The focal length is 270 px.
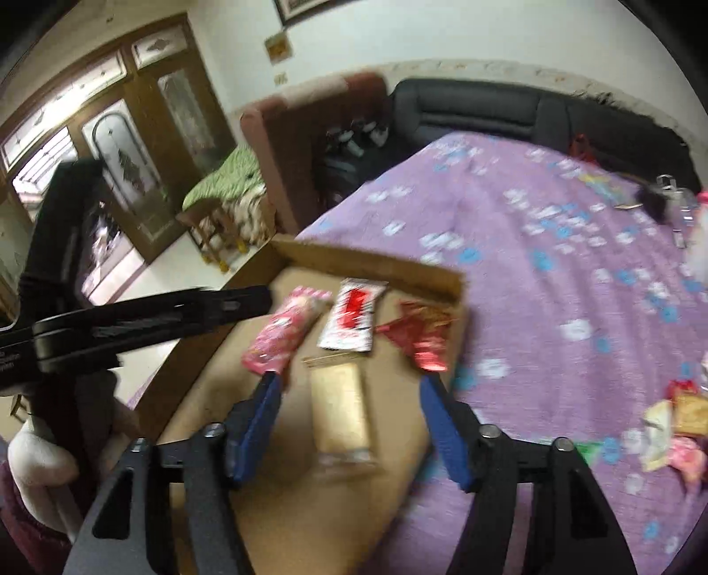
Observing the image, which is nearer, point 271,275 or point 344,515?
point 344,515

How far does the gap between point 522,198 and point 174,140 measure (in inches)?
123.37

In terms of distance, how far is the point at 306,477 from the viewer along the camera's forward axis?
156 mm

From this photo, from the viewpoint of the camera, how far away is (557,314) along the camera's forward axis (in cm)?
19.1

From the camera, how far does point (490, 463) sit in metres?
0.061

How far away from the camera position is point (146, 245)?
7.363 feet

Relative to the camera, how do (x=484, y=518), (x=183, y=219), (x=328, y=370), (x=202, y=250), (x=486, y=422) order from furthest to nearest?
(x=202, y=250)
(x=183, y=219)
(x=328, y=370)
(x=486, y=422)
(x=484, y=518)

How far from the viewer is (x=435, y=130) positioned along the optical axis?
3.806 feet

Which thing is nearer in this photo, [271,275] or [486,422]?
[486,422]

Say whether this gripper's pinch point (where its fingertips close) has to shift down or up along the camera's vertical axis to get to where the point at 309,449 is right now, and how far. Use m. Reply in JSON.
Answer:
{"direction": "down", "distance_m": 0.064}

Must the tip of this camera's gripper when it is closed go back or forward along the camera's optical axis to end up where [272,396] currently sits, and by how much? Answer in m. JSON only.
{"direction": "back", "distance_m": 0.028}

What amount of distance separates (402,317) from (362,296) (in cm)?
5.6

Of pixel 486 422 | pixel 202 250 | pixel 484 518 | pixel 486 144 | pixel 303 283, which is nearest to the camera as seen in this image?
pixel 484 518

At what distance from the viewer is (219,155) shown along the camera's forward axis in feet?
8.309

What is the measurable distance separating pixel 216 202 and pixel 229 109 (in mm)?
1778

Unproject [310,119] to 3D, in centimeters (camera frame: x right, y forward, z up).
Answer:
(-18.8, 107.5, 89.3)

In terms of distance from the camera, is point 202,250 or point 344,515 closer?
point 344,515

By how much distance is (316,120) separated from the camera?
1098 mm

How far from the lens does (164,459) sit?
62 mm

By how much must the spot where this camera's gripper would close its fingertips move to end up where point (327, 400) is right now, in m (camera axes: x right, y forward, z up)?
(-0.017, 0.052, -0.030)

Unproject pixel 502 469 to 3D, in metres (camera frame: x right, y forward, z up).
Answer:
(0.043, 0.057, -0.046)

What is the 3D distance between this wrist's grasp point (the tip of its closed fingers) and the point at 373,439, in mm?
68

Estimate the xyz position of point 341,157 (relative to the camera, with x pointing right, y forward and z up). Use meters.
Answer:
(-0.039, 1.151, 0.699)

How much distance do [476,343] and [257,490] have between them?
0.201 meters

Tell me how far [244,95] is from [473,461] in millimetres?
3217

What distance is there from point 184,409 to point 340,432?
0.498 feet

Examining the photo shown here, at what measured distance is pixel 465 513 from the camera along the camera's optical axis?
0.401 ft
